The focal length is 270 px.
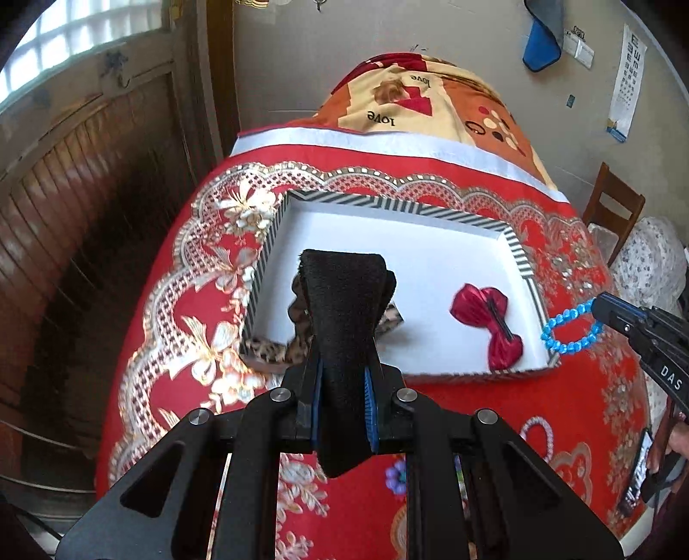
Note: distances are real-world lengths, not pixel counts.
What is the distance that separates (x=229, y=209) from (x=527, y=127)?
876 millimetres

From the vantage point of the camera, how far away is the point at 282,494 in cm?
16.2

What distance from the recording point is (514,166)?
1.354 ft

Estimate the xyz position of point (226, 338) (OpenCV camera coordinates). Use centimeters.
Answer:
(-11.7, 5.8, 24.1)

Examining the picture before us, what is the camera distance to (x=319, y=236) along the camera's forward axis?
330 millimetres

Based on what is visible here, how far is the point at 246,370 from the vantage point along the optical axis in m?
0.23

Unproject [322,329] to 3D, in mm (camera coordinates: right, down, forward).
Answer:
(-9, 21, 111)

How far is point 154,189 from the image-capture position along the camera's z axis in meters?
0.41

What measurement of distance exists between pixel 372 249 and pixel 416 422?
273 millimetres

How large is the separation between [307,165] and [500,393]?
1.298ft

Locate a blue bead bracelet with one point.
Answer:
[570,330]

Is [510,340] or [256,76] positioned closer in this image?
[510,340]

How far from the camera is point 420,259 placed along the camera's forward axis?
324 mm

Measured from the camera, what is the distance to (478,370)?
24.2 centimetres

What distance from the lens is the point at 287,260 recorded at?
303 mm

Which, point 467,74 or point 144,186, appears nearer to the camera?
point 144,186

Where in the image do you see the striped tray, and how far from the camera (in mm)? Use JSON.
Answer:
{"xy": [512, 241], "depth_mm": 332}

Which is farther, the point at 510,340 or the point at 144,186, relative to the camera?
the point at 144,186

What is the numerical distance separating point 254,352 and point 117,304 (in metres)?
0.33
